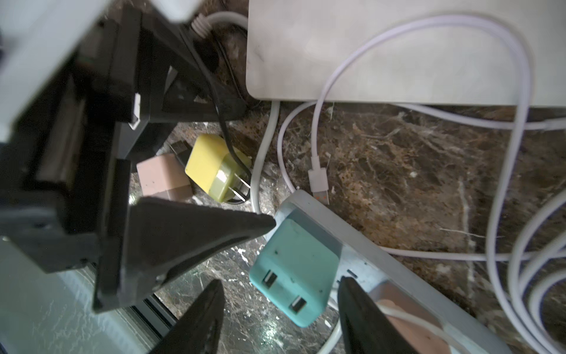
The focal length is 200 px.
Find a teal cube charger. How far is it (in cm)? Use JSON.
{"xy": [295, 266], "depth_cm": 10.6}
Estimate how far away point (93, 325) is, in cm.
31.1
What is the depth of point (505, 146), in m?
0.122
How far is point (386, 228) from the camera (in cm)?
15.2
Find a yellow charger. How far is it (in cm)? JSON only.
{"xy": [217, 173], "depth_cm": 16.3}
